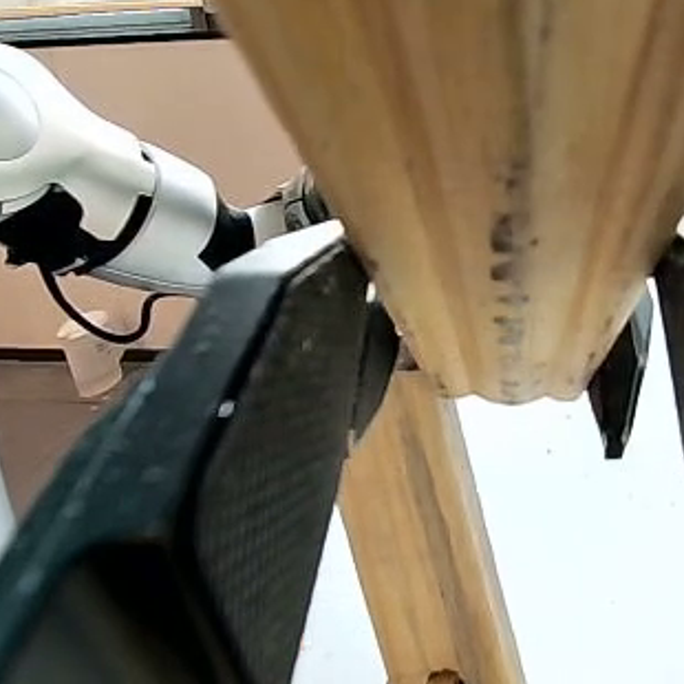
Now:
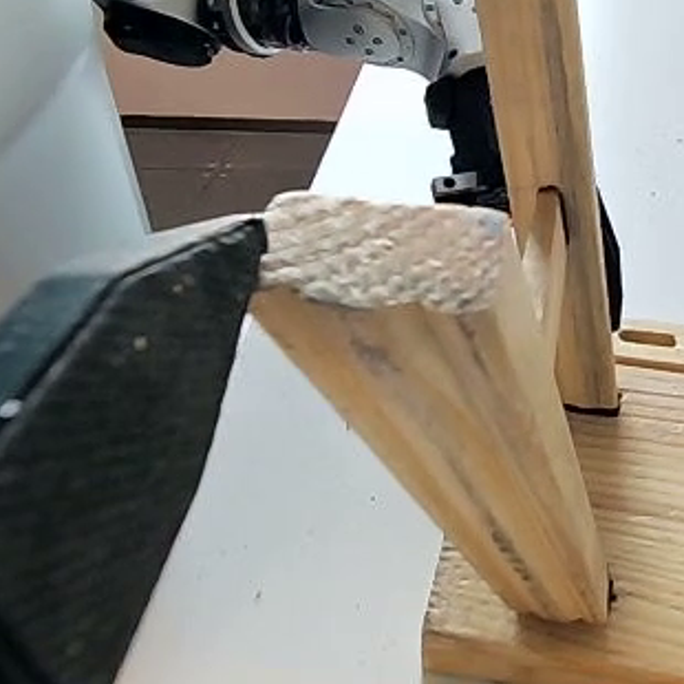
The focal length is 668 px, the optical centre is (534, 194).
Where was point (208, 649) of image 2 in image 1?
out of view
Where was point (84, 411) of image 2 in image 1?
on the gripper
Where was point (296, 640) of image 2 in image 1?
out of view
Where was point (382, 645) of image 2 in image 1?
out of view
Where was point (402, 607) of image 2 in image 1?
out of view
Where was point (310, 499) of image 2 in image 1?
out of view
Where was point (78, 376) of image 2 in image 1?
on the gripper
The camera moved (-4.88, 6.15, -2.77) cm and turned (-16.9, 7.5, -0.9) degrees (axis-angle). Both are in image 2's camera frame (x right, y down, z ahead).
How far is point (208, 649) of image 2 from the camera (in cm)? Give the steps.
Match in image 1: out of view, so can't triangulate
Depth by eye ≈ 25.0 cm
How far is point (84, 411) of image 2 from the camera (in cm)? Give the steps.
Match in image 1: it moves with the camera, so can't triangulate
Depth by eye ≈ 6.3 cm
